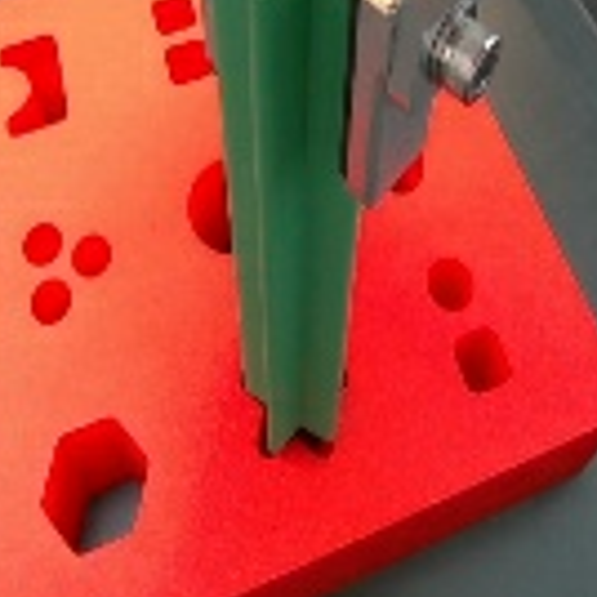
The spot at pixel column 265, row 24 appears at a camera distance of 11.4 centimetres.
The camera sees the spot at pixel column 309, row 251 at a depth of 17.1 centimetres.
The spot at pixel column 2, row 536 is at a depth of 22.5 centimetres.
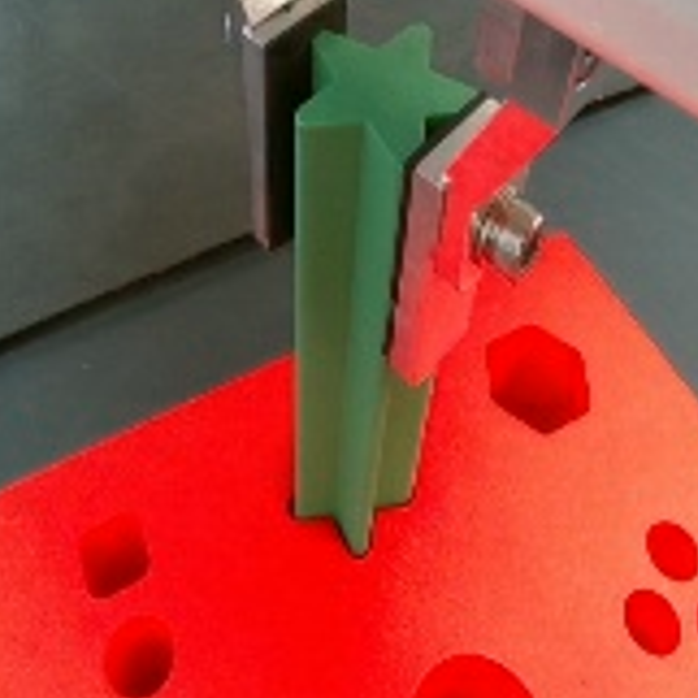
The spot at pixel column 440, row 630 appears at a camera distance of 18.2 centimetres.
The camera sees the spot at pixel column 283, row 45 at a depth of 13.1 centimetres.
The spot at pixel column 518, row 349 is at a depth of 24.5 centimetres.
